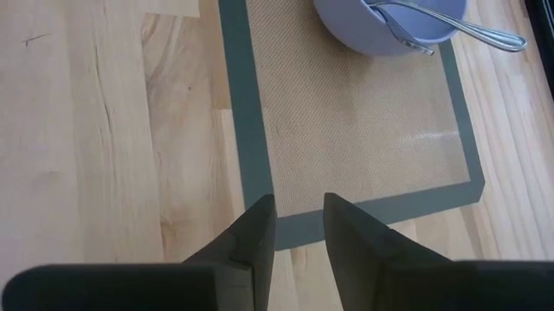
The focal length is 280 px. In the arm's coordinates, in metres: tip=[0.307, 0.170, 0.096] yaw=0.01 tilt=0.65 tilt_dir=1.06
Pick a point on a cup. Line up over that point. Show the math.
Cup: at (355, 22)
Where the gripper would land: (237, 209)
Gap right in the image ≈ 0.076 m
Gap up in the image ≈ 0.140 m
Image right, in the arm's axes = (cos(yaw), sin(yaw)) = (cos(0.01), sin(0.01)) = (1.000, 0.010)
Image up, in the arm's axes = (-sin(yaw), cos(yaw)) = (-0.010, 1.000)
Move = gap right × image right + gap up × image up = 0.076 × (1.000, 0.010) + 0.140 × (-0.010, 1.000) = (0.075, 0.141) m
Target = tip + move = (0.307, 0.170) + (0.075, 0.141) = (0.382, 0.311) m
Distance to move = √(0.075² + 0.141²) = 0.160 m
Lined up before the move (within 0.02 m)? 0.160 ≥ 0.02, so no
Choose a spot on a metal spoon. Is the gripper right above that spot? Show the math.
Metal spoon: at (508, 42)
Where the gripper would land: (237, 209)
Gap right in the image ≈ 0.189 m
Gap up in the image ≈ 0.126 m
Image right, in the arm's axes = (cos(yaw), sin(yaw)) = (cos(0.01), sin(0.01)) = (1.000, 0.010)
Image up, in the arm's axes = (-sin(yaw), cos(yaw)) = (-0.010, 1.000)
Move = gap right × image right + gap up × image up = 0.189 × (1.000, 0.010) + 0.126 × (-0.010, 1.000) = (0.188, 0.128) m
Target = tip + move = (0.307, 0.170) + (0.188, 0.128) = (0.495, 0.298) m
Distance to move = √(0.188² + 0.128²) = 0.227 m
Lined up (within 0.02 m)? 0.227 ≥ 0.02, so no
